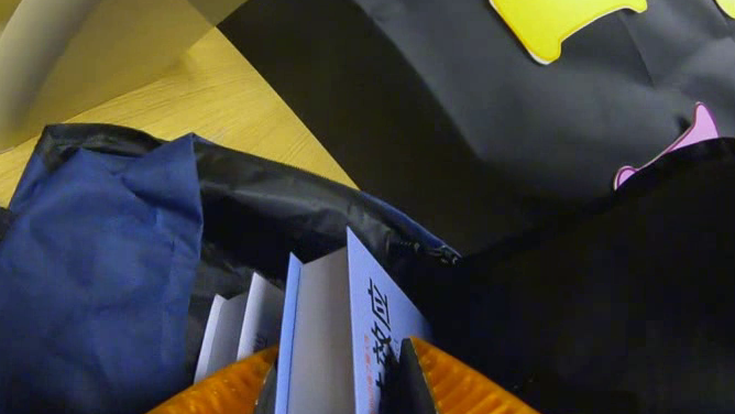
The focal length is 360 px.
The distance between the camera and the point at [429, 215] comes out to 53.4 cm.
The distance between the camera and the point at [223, 79] comes out to 35.9 cm.
The distance between the camera and the point at [209, 15] comes out to 20.2 cm.
The distance between the camera and the point at [439, 48] comes out to 41.1 cm.
The distance between the camera and the point at [272, 391] comes out to 10.2 cm.
The distance between the camera and the point at [524, 61] comes out to 40.5 cm.
